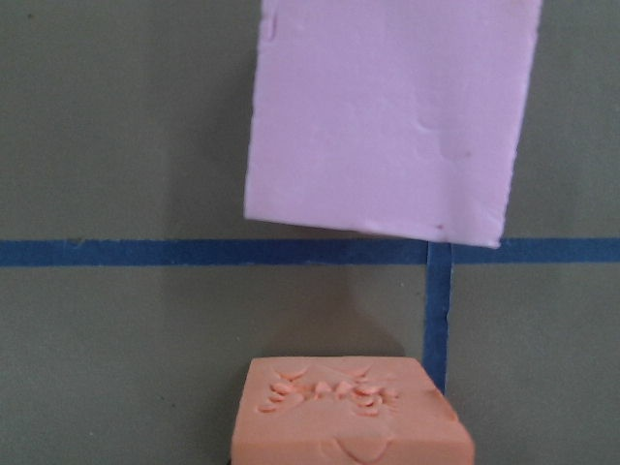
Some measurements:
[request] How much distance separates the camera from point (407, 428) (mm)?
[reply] Roughly 118 millimetres from the viewpoint.
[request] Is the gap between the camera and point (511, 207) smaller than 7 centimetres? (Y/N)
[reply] N
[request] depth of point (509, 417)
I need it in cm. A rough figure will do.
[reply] Close to 18 centimetres.
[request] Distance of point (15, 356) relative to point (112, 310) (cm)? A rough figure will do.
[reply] I get 4 centimetres.
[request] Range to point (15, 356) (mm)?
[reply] That's 168 millimetres.
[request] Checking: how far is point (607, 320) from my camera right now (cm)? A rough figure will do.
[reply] 18 centimetres or so.
